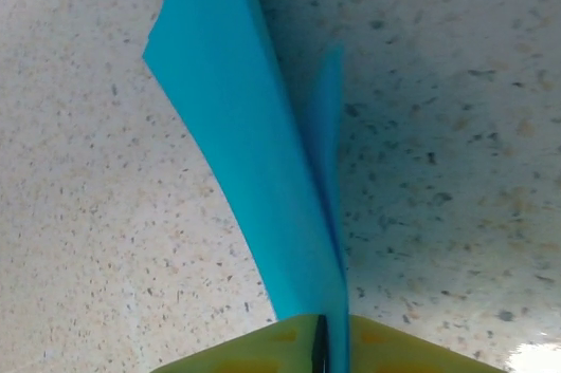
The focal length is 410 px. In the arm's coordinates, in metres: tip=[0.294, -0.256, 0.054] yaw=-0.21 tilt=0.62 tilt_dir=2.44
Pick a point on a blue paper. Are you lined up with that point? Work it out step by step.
Blue paper: pixel (209, 53)
Spot straight below the gripper: (403, 268)
Error right in the image ≈ -0.083 m
Error up in the image ≈ 0.069 m
Image right, in the arm's axes = (cos(yaw), sin(yaw)) = (cos(-0.21), sin(-0.21)) = (0.978, -0.208)
Image up, in the arm's axes = (-sin(yaw), cos(yaw)) = (0.208, 0.978)
Move = error right * image right + error up * image up = -0.083 * (0.978, -0.208) + 0.069 * (0.208, 0.978) = (-0.067, 0.085) m
Goal = tip + move = (0.294, -0.256) + (-0.067, 0.085) = (0.227, -0.171) m
Distance to move = sqrt((-0.067)^2 + 0.085^2) = 0.108 m
Lined up (within 0.02 m)? 0.108 >= 0.02, so no
